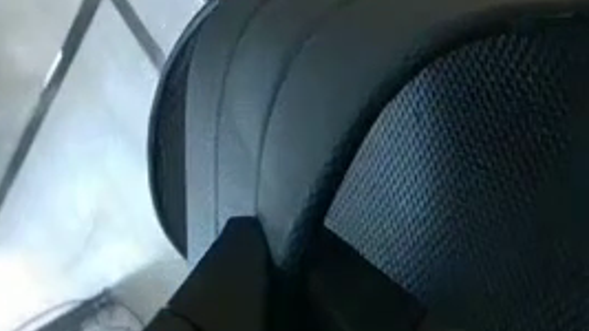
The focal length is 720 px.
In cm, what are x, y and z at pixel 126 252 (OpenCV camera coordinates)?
(-71.4, 36.6, 298.8)

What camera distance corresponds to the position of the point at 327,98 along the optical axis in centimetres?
9.1

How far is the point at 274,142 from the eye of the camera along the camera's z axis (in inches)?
4.00

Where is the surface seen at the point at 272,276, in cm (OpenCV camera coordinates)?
(-0.3, 1.3, 8.7)

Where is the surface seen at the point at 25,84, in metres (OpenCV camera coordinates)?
(-1.198, -0.358, 3.061)

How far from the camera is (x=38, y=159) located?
3.248 m

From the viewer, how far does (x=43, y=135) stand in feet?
10.286

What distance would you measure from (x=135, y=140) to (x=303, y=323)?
101.49 inches

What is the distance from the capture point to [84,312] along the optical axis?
10.614 ft

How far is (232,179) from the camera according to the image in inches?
4.54

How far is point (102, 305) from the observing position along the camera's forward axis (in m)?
3.280

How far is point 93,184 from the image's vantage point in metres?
2.966

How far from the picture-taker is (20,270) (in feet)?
12.987
